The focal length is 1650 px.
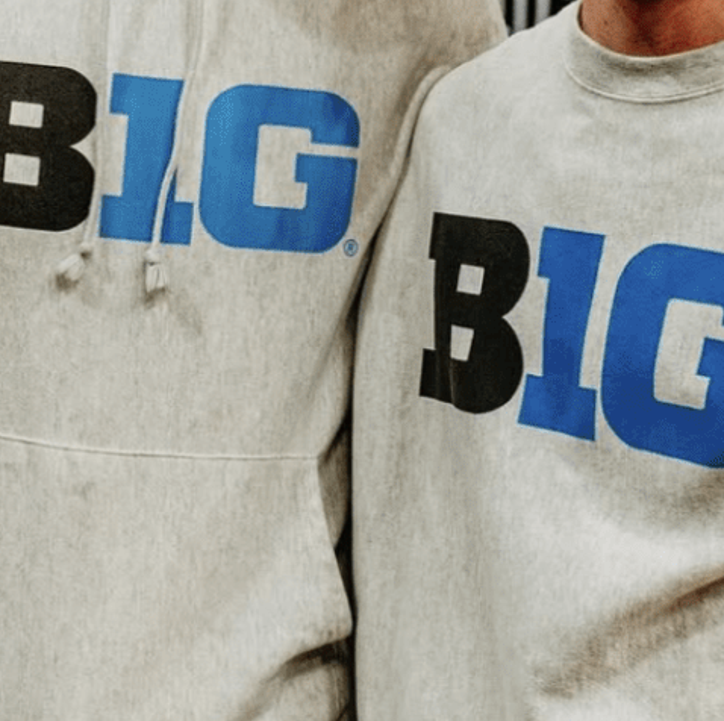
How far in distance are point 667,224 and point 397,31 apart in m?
0.38

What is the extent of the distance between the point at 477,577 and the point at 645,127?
1.26 ft

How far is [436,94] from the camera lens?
145 centimetres

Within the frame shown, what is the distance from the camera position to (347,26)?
1.48 meters

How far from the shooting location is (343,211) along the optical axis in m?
1.47

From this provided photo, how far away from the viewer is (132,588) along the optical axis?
1.40 meters

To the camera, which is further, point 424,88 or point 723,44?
point 424,88

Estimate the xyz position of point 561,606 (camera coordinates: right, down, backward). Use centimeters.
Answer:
(15, 18, -126)

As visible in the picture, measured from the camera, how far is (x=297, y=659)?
1466mm

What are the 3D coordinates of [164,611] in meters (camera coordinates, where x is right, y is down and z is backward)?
(-0.17, 0.21, -1.40)

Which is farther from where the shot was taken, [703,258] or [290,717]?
[290,717]

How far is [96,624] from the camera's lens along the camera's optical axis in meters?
1.40

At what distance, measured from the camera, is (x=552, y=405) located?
51.1 inches

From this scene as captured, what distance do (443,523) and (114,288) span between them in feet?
1.13

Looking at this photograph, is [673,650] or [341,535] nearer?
[673,650]

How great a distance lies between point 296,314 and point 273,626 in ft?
0.88

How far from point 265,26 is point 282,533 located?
1.47ft

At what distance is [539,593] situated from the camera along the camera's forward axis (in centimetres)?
127

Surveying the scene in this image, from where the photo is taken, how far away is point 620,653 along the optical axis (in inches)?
49.6

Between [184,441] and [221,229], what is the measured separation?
19cm

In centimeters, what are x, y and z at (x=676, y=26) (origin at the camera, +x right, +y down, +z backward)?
(25, -26, -129)
